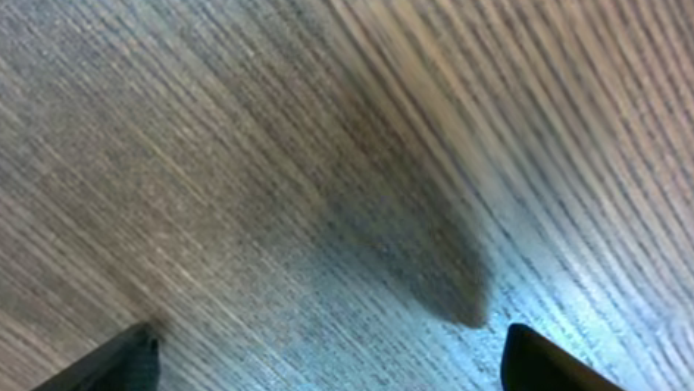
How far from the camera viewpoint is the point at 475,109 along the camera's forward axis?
89 mm

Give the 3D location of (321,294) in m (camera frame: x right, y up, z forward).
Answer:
(-0.005, -0.021, 0.100)

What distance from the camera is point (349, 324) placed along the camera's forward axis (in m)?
0.103

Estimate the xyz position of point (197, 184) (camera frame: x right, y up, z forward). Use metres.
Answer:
(-0.028, 0.002, 0.090)

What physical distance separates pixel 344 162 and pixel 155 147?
3.5 cm

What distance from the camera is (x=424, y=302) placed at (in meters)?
0.103

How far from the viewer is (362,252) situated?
97 mm

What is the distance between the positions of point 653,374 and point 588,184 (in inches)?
2.13

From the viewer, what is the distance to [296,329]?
4.06 inches

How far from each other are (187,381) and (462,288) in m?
0.064

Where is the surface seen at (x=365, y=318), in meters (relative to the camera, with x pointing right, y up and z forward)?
(0.004, -0.026, 0.103)

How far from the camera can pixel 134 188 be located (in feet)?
0.293

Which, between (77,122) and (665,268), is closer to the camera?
(77,122)

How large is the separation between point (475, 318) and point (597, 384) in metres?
0.036

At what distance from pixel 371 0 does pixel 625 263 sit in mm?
77

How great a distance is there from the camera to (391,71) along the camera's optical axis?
85 mm

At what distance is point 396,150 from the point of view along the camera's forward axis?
90 millimetres

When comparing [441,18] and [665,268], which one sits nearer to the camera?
[441,18]

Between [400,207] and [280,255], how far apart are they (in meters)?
0.026

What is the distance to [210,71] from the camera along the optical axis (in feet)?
0.272
